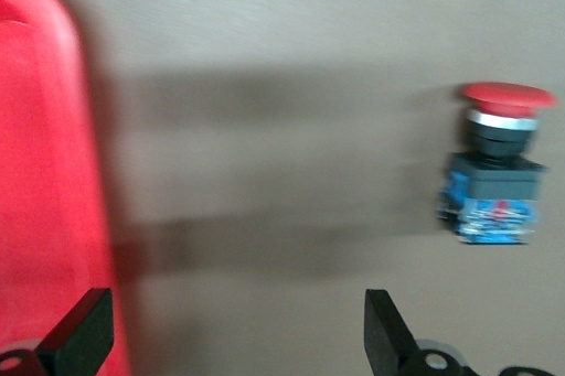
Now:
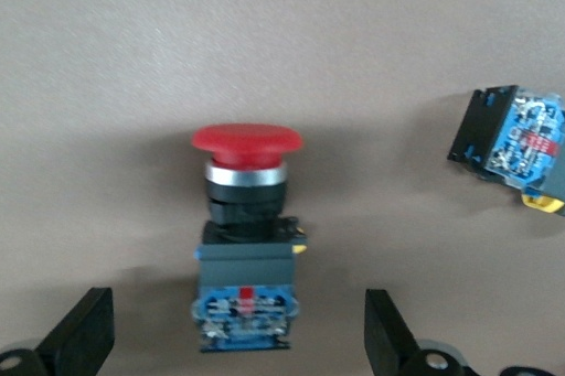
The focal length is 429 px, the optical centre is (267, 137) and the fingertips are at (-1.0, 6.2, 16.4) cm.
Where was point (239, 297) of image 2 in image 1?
[495, 207]
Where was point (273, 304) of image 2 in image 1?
[519, 213]
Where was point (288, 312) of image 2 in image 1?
[530, 219]
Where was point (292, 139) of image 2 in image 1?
[550, 99]
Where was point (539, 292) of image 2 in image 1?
out of view
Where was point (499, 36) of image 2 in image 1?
out of view
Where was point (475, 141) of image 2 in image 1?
out of view
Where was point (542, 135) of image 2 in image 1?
out of view
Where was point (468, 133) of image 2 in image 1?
out of view
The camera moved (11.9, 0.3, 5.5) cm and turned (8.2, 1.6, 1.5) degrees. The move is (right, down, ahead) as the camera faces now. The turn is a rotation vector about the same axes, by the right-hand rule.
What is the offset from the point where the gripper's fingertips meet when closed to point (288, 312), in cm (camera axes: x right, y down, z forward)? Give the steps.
In image 1: (530, 219)
Lens distortion: small
Corrected for the turn = (530, 219) rotated by (-8.2, -1.6, -1.5) degrees = (526, 276)
Disparity in x = 526 − 288 = 238 px
Pixels from centre = 526 − 267 = 259 px
Depth = (focal length × move right − pixels from centre × move ahead) / disparity = (429 × 11.9 − 259 × 5.5) / 238 = (5105.1 − 1424.5) / 238 = 3680.6 / 238 = 15.5 cm
Right of the camera = (x − centre x) × depth / focal length = (288 − 267) × 15.5 / 429 = 0.8 cm
Down from the camera = (y − centre y) × depth / focal length = (312 − 137) × 15.5 / 429 = 6.3 cm
Offset = (right, down, depth) − fingertips = (0.8, 6.3, 15.5) − (-1.0, 6.2, 16.4) = (1.8, 0.1, -0.9) cm
If I closed now, would that point be between the fingertips? yes
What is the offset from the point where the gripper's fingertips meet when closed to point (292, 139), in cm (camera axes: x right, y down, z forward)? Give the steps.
In image 1: (550, 99)
Lens distortion: small
Corrected for the turn = (550, 99) rotated by (-8.2, -1.6, -1.5) degrees = (532, 154)
Disparity in x = 532 − 292 = 240 px
Pixels from centre = 532 − 267 = 265 px
Depth = (focal length × move right − pixels from centre × move ahead) / disparity = (429 × 11.9 − 265 × 5.5) / 240 = (5105.1 − 1457.5) / 240 = 3647.6 / 240 = 15.2 cm
Right of the camera = (x − centre x) × depth / focal length = (292 − 267) × 15.2 / 429 = 0.9 cm
Down from the camera = (y − centre y) × depth / focal length = (139 − 137) × 15.2 / 429 = 0.1 cm
Offset = (right, down, depth) − fingertips = (0.9, 0.1, 15.2) − (-1.0, 6.2, 16.4) = (1.9, -6.1, -1.2) cm
If I closed now, would that point be between the fingertips? no
